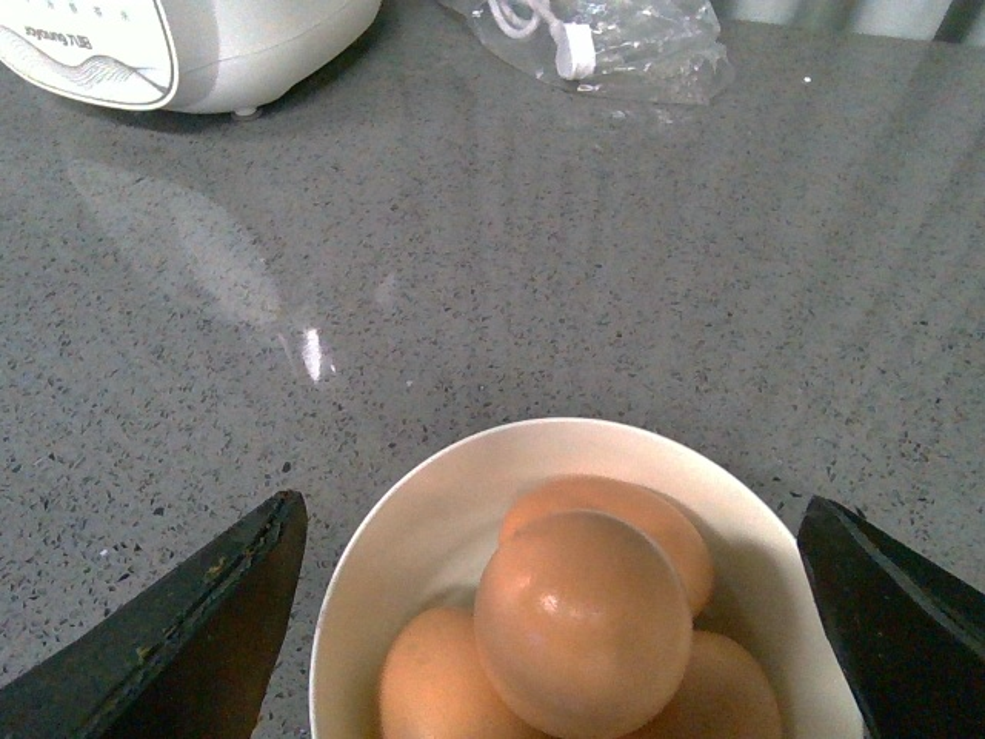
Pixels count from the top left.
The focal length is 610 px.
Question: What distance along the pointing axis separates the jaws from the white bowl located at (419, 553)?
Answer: Around 4.3 cm

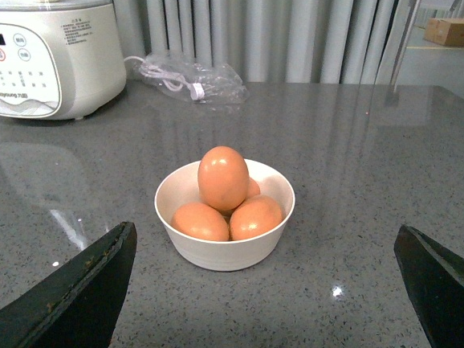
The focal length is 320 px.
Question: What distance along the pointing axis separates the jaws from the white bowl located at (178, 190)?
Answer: Around 17.3 cm

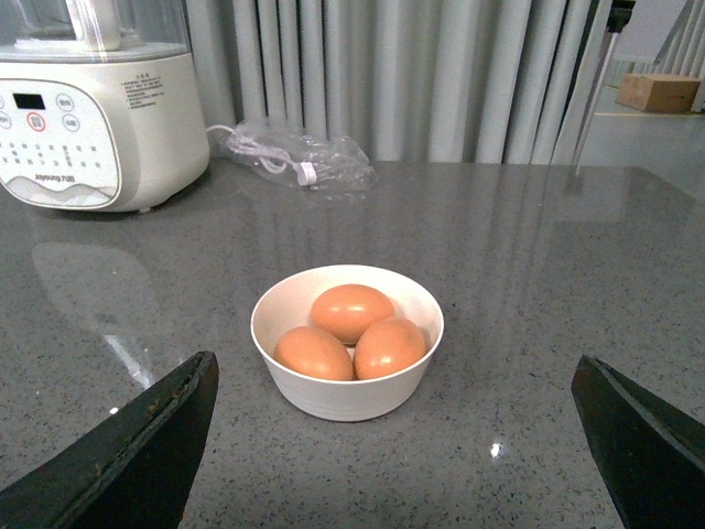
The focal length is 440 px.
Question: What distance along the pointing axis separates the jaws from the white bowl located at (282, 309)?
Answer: Around 16.9 cm

